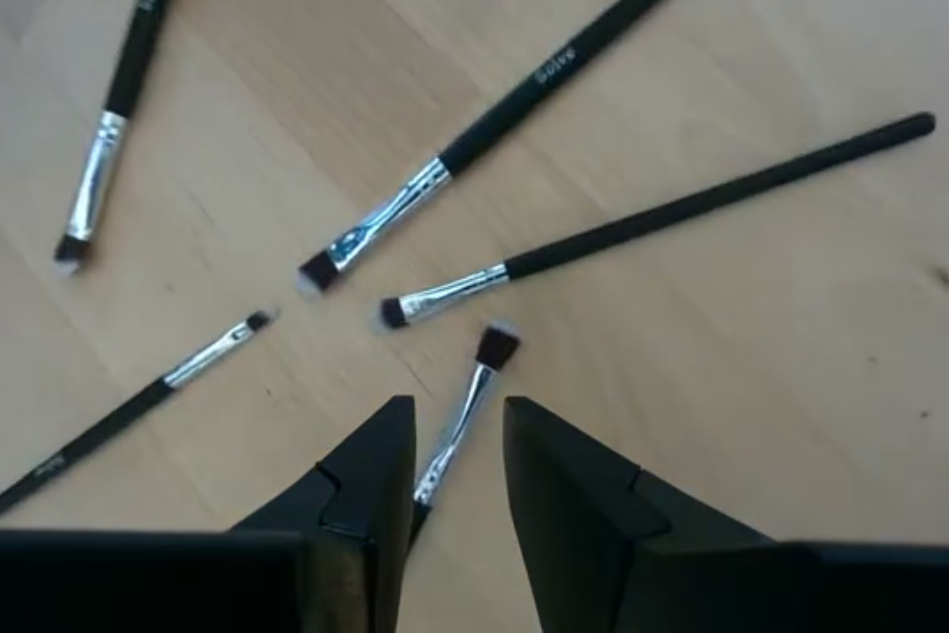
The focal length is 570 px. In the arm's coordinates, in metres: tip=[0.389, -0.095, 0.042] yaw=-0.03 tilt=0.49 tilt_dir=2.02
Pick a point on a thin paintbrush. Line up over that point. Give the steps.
Thin paintbrush: at (463, 418)
Going straight down, the gripper lands at: (483, 404)
Error right in the image ≈ -0.006 m
Error up in the image ≈ -0.004 m
Image right, in the arm's axes = (cos(yaw), sin(yaw)) = (cos(-0.03), sin(-0.03)) = (1.000, -0.030)
Image up, in the arm's axes = (-sin(yaw), cos(yaw)) = (0.030, 1.000)
Move = error right × image right + error up × image up = -0.006 × (1.000, -0.030) + (-0.004) × (0.030, 1.000) = (-0.006, -0.004) m
Goal = tip + move = (0.389, -0.095) + (-0.006, -0.004) = (0.383, -0.099) m
Distance to move = √((-0.006)² + (-0.004)²) = 0.007 m
Lined up to begin with (within 0.02 m)? 0.007 < 0.02, so yes
